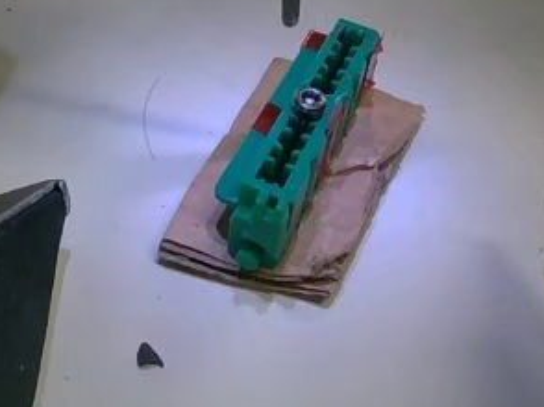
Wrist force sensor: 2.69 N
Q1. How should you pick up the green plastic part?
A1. Grip it gently across its narrow sides and keep it level so the round metal piece on top doesn't fall off.

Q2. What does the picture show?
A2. A long green plastic part with slots along its top, red patches and a round metal piece on it rests on a folded brown piece of material that looks like cardboard or paper, on a white surface.

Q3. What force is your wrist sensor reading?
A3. My wrist force sensor reads 2.69 N.

Q4. Which sits further from the lens, the point at column 121, row 39 or the green block located at column 302, row 139?
A4. the point at column 121, row 39

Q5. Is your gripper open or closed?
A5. Can't tell from this view

Q6. So how far away from us is the point at column 456, row 252 in this picture? [centimeters]
A6. It's 11.7 cm away.

Q7. ok so the point at column 32, row 283 and the point at column 354, row 313, which one is further away from the camera in this shot
A7. Farther: the point at column 354, row 313

Q8. what depth is the point at column 430, row 135 at
[centimeters]
A8. Estimated at 13.4 cm.

